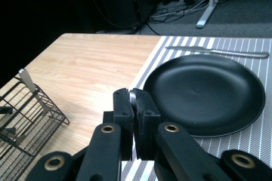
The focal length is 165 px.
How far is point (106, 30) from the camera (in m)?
1.968
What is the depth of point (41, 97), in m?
0.332
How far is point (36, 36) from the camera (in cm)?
152.1
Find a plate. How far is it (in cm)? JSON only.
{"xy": [205, 94], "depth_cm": 33.4}
